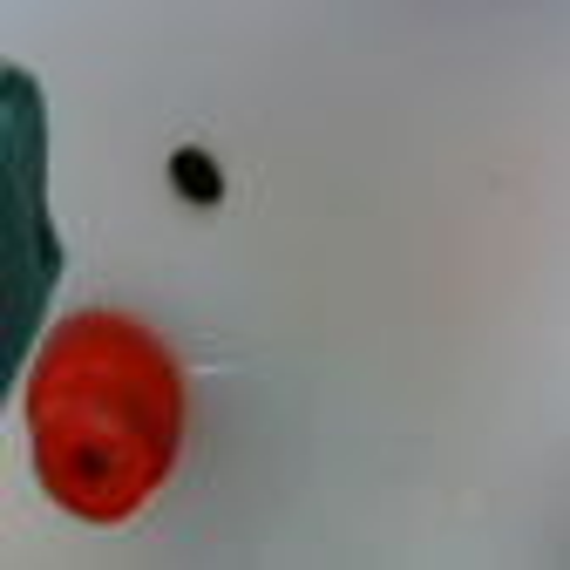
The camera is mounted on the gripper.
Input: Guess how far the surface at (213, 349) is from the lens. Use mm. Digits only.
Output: 304
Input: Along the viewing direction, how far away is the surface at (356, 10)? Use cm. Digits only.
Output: 24.7
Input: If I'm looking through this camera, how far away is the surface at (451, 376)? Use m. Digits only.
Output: 0.298
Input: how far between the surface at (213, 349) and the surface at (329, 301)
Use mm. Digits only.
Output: 75
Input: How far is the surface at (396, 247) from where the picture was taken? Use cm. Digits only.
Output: 28.2
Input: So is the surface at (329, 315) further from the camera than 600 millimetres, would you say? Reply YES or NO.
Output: NO
